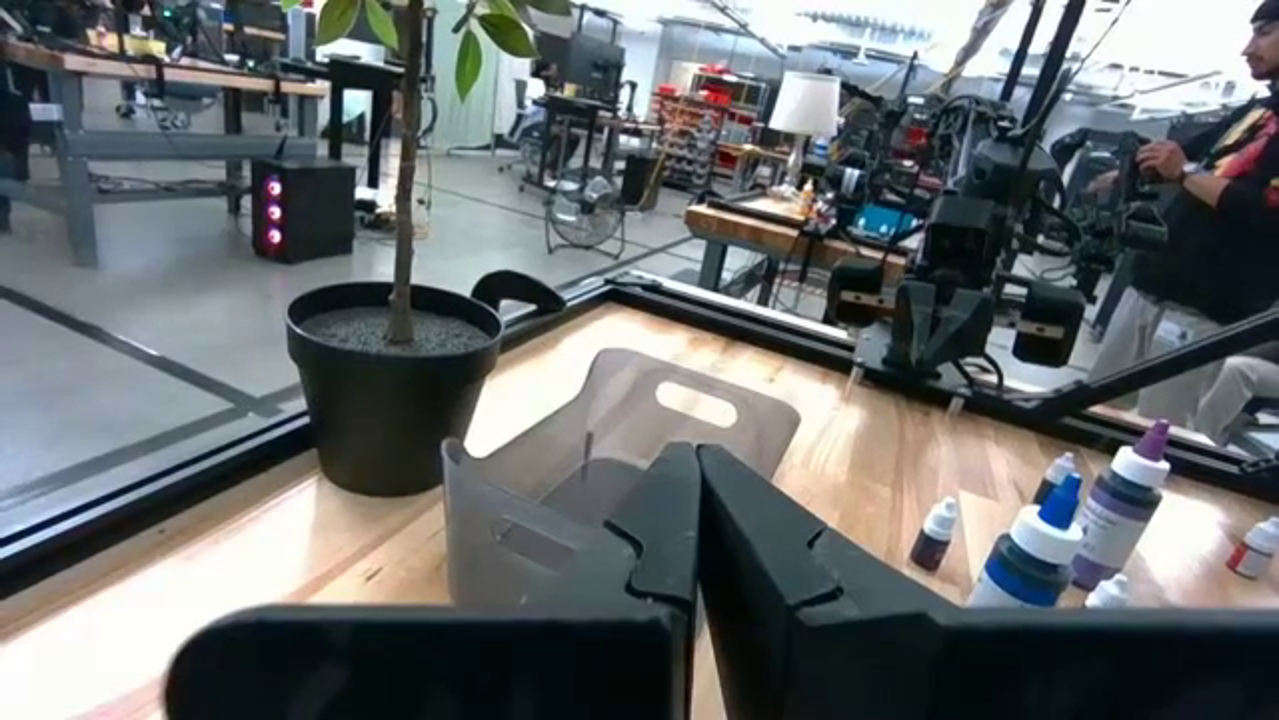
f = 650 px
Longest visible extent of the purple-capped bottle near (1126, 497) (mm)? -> 123 millimetres.
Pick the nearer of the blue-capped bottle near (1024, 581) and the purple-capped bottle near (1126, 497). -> The blue-capped bottle.
